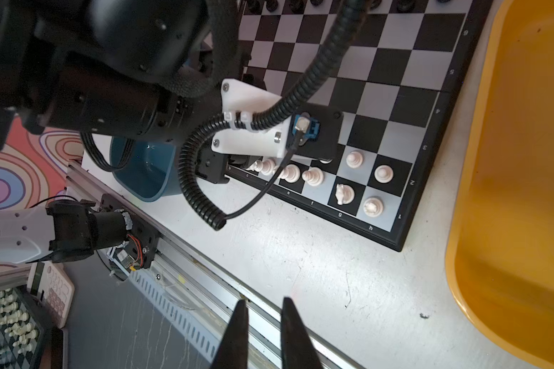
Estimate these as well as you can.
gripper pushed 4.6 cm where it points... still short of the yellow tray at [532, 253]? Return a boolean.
True

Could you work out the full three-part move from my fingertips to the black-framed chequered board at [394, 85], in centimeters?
13.4 cm right, 5.5 cm up and 18.4 cm forward.

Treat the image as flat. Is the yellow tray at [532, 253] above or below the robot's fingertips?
Above.

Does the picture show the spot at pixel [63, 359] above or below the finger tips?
Below.

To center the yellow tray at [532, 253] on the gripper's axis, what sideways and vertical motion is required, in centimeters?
21.7 cm right and 5.1 cm down.

